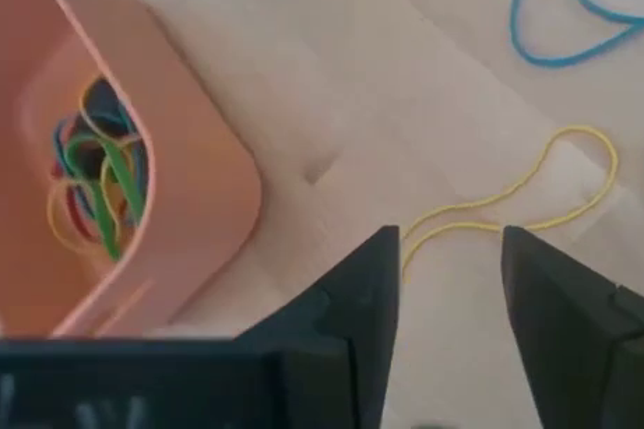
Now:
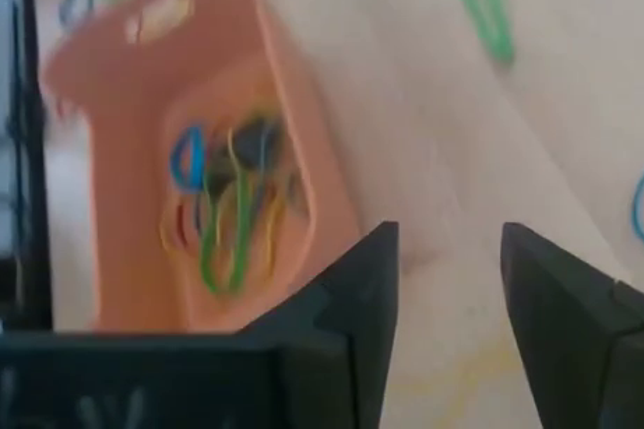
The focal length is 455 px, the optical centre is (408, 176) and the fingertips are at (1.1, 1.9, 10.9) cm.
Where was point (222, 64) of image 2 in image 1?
[52, 41]
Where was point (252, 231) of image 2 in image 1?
[144, 199]
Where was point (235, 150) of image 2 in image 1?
[97, 124]
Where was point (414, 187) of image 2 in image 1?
[292, 93]
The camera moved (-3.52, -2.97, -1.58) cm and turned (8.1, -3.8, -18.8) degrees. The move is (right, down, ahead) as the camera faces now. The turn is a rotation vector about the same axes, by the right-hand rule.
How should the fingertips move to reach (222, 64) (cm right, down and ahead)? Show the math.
Same point in image 1: (52, 41)
Lens distortion: small
With the camera's turn undone = (52, 41) rotated by (-8.1, 3.8, 18.8) degrees = (158, 20)
Parallax in x = 158 - 222 = -64 px
Pixels from centre = 158 - 408 = -250 px
Depth = (focal length * move right - pixels from centre * move ahead) / parallax = (455 * (-3.52) - (-250) * (-1.58)) / (-64) = (-1601.6 - 395) / (-64) = -1996.6 / (-64) = 31.2 cm
Right of the camera = (x - centre x) * depth / focal length = (222 - 408) * 31.2 / 455 = -12.8 cm
Down from the camera = (y - centre y) * depth / focal length = (64 - 176) * 31.2 / 455 = -7.7 cm
Offset = (right, down, depth) - fingertips = (-12.8, -7.7, 31.2) - (1.1, 1.9, 10.9) = (-13.9, -9.6, 20.3) cm
Between the fingers? no
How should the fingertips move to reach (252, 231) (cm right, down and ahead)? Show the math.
Same point in image 1: (144, 199)
Lens distortion: small
With the camera's turn undone = (144, 199) rotated by (-8.1, 3.8, 18.8) degrees = (178, 182)
Parallax in x = 178 - 252 = -74 px
Pixels from centre = 178 - 408 = -230 px
Depth = (focal length * move right - pixels from centre * move ahead) / parallax = (455 * (-3.52) - (-230) * (-1.58)) / (-74) = (-1601.6 - 363.4) / (-74) = -1965 / (-74) = 26.6 cm
Right of the camera = (x - centre x) * depth / focal length = (252 - 408) * 26.6 / 455 = -9.1 cm
Down from the camera = (y - centre y) * depth / focal length = (231 - 176) * 26.6 / 455 = 3.2 cm
Offset = (right, down, depth) - fingertips = (-9.1, 3.2, 26.6) - (1.1, 1.9, 10.9) = (-10.2, 1.3, 15.7) cm
Between the fingers? no
